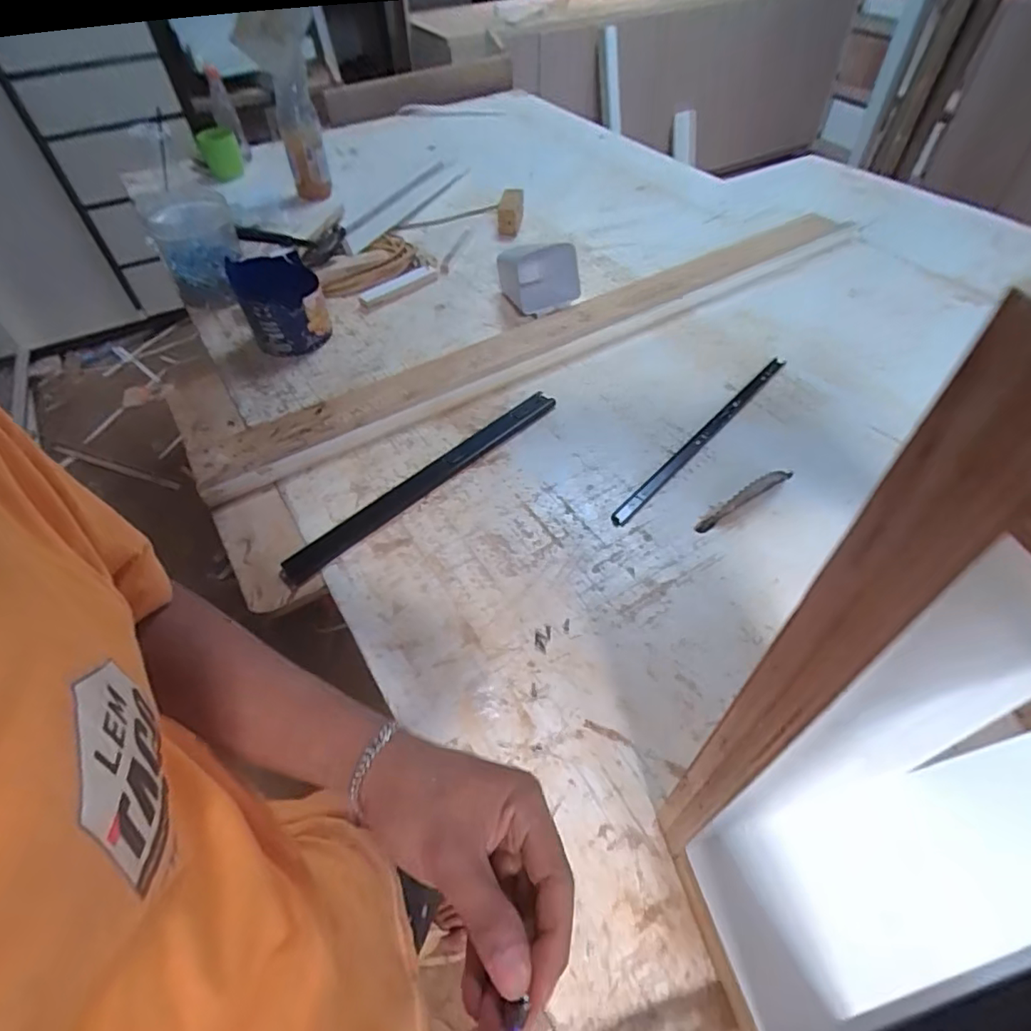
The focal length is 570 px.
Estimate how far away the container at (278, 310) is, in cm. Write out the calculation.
Edge pixels: (264, 256), (300, 356)
Real size: about 17.4 cm
Size in pixels = sqrt((300 - 264)^2 + (356 - 256)^2) = 106 px
Distance from the camera = focal length * real size / size in pixels = 570 * 17.4 / 106 = 93.6 cm
